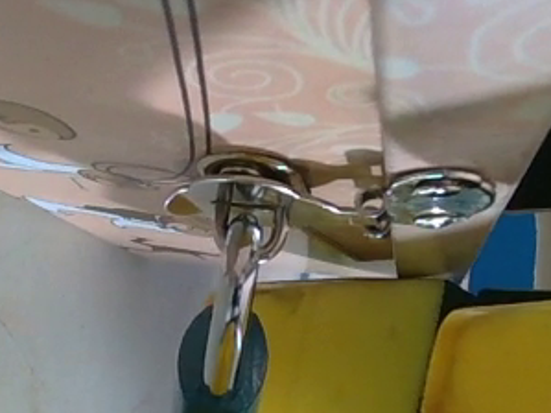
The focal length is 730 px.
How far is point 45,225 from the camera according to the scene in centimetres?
14.7

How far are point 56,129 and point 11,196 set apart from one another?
51 millimetres

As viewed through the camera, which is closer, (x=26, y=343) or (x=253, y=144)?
(x=253, y=144)

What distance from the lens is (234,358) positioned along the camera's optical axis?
9.0 cm

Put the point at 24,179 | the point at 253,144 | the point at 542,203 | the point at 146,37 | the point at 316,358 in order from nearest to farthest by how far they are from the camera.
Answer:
the point at 146,37 < the point at 253,144 < the point at 24,179 < the point at 316,358 < the point at 542,203

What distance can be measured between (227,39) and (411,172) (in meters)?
0.033

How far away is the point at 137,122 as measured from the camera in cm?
7.9

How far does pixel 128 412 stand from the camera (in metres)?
0.199

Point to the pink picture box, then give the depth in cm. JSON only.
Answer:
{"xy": [54, 23], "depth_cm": 5.9}

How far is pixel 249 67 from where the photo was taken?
0.063m

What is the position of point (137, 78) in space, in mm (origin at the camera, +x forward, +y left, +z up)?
(67, 13, 12)

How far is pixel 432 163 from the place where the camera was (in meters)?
0.081

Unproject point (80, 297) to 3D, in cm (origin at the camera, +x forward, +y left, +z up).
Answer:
(16.4, 4.6, -2.1)

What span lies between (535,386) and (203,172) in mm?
46

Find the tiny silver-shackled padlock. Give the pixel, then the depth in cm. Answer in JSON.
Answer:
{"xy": [220, 369], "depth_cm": 8.9}

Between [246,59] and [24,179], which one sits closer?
[246,59]

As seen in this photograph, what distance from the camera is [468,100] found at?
0.216 feet

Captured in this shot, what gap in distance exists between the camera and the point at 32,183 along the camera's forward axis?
115mm
